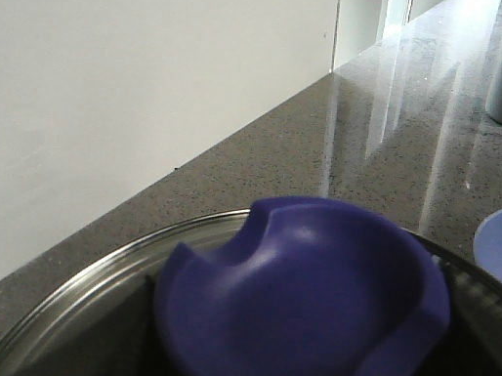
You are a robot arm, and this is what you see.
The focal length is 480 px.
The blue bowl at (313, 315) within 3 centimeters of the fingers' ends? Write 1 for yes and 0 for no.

1

